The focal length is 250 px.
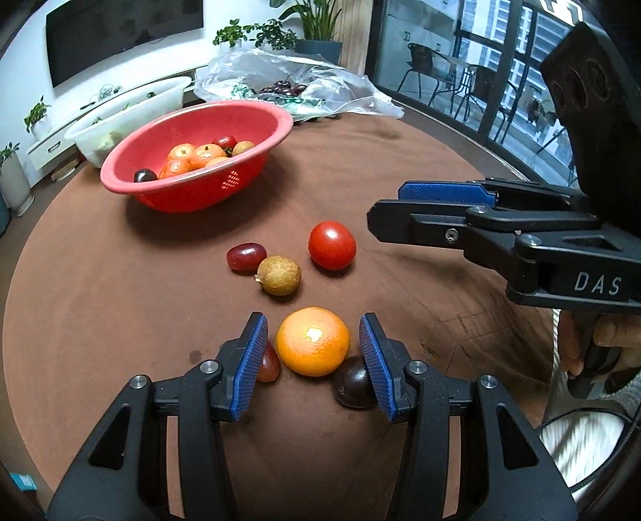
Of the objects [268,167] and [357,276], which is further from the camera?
[268,167]

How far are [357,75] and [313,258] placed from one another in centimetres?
35.4

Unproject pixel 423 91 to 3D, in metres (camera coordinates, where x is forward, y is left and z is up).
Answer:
(2.156, -1.274, 1.902)

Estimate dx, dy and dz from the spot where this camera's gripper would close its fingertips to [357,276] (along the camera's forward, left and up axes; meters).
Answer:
(0.045, -0.033, 0.021)

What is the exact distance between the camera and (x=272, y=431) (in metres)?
0.11

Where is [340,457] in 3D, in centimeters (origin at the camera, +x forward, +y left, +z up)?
(10.0, -1.5, -10.7)

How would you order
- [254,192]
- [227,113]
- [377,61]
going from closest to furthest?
[254,192] < [227,113] < [377,61]

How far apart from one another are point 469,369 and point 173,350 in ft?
0.64

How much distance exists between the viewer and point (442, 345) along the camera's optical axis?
0.14m

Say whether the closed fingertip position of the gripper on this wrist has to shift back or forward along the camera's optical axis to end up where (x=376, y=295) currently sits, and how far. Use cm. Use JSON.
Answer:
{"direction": "forward", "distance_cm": 3.5}

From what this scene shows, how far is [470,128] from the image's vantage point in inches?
66.16

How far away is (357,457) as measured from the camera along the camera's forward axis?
100 mm

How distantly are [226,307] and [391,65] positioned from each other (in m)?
3.06

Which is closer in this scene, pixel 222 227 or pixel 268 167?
pixel 222 227

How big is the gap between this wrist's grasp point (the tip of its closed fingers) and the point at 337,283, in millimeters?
47

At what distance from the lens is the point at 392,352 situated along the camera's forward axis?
3.32 inches

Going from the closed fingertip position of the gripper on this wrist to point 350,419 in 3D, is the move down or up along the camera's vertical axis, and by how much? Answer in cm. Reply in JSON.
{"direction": "down", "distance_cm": 5.5}

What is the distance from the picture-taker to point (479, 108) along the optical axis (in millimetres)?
1828

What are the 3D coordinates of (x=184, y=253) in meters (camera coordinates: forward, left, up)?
(0.178, 0.102, 0.003)

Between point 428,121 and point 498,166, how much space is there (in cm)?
77.3

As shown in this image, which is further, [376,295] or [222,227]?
[222,227]

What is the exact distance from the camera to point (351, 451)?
0.336ft

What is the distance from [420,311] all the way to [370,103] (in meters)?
0.30

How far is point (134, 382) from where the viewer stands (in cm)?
6.1

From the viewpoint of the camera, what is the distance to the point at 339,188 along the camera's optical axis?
239 millimetres

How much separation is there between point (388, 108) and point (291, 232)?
10.18 inches

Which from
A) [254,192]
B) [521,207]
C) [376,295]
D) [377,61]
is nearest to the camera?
[521,207]
